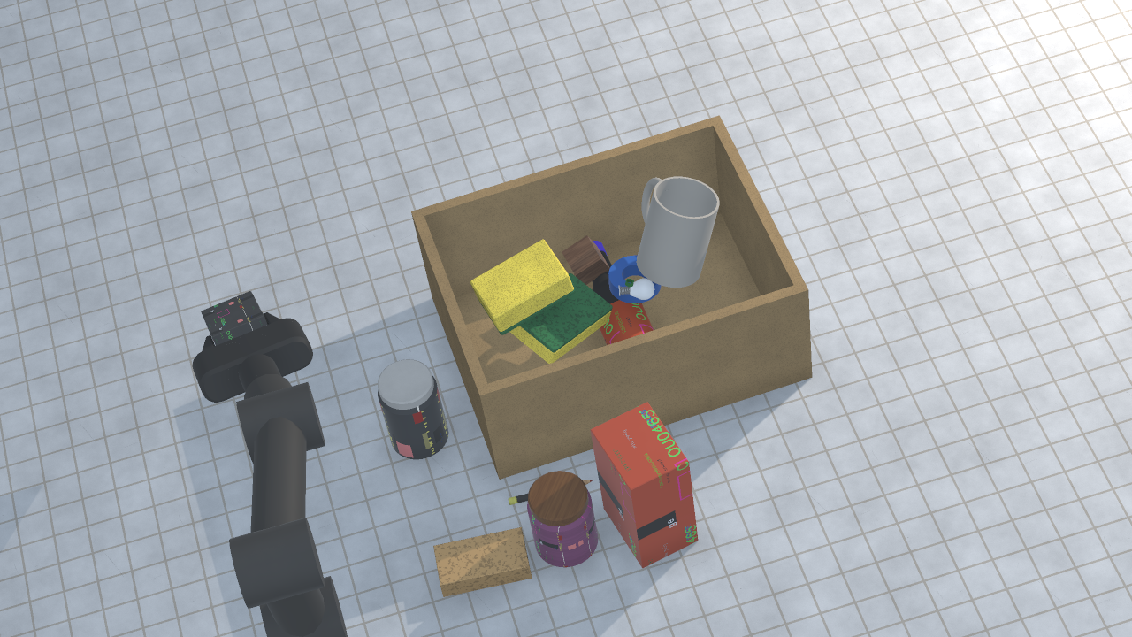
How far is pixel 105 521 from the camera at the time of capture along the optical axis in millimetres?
2796

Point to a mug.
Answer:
(676, 230)

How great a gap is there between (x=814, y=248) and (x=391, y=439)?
1.951ft

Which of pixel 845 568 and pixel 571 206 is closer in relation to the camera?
pixel 845 568

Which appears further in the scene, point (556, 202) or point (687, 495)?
point (556, 202)

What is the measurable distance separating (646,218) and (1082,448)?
1.900ft

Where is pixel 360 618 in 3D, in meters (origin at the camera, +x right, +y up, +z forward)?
(-0.237, -0.346, 2.672)

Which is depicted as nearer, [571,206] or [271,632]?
[271,632]

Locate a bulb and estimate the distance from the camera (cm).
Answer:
[638, 289], 279.6 cm

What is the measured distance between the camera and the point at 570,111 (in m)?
3.132

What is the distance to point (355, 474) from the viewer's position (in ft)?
9.183

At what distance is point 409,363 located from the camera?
9.007 feet

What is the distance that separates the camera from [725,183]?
2.895 meters

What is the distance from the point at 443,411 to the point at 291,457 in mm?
392

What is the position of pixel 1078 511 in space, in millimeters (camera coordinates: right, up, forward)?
(587, -222, 2657)

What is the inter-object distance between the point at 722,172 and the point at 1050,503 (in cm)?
58.0

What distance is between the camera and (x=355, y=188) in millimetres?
3087

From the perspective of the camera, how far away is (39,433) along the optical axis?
289.0 cm

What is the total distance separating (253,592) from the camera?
2.295 m
